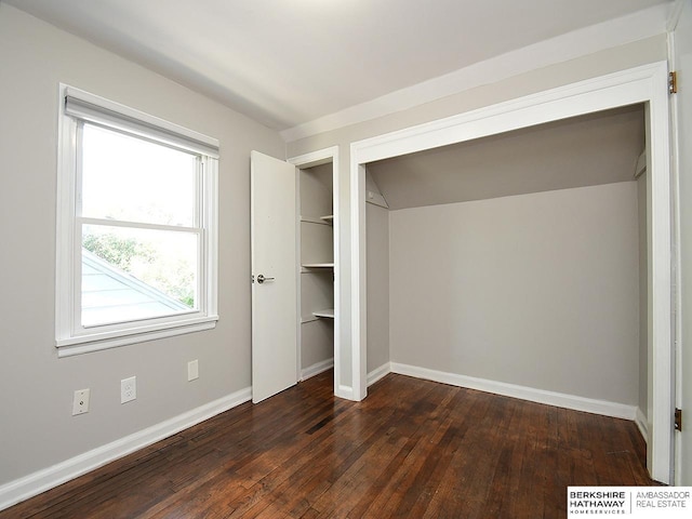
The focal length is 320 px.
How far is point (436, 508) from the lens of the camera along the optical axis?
4.81 ft

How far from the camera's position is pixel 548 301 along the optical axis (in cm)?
260

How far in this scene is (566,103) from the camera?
1848mm

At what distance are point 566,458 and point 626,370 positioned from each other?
95cm

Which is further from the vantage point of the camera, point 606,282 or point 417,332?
point 417,332

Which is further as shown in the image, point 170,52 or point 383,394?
point 383,394

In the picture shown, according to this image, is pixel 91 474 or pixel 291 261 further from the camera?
pixel 291 261

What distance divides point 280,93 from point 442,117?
1199 millimetres

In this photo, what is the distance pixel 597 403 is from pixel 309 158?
3001mm

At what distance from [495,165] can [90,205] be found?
2.77 metres

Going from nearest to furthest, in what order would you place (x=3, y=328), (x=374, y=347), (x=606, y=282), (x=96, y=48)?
1. (x=3, y=328)
2. (x=96, y=48)
3. (x=606, y=282)
4. (x=374, y=347)

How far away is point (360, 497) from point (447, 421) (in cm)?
100

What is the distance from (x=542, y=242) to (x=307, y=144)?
2190mm

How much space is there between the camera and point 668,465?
1.58 metres

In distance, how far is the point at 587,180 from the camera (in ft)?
7.78

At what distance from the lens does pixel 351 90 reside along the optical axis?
2.35 m

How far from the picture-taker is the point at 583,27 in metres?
1.71

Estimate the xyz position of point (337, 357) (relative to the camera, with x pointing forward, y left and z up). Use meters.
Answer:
(2.73, 0.07, -0.83)

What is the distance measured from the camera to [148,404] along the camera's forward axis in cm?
205

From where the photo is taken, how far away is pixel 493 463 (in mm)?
1792

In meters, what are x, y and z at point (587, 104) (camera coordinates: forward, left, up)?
(1.79, -1.34, 0.86)

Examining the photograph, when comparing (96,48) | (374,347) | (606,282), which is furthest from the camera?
(374,347)

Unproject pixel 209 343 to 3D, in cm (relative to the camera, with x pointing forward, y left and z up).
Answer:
(242, 103, -63)
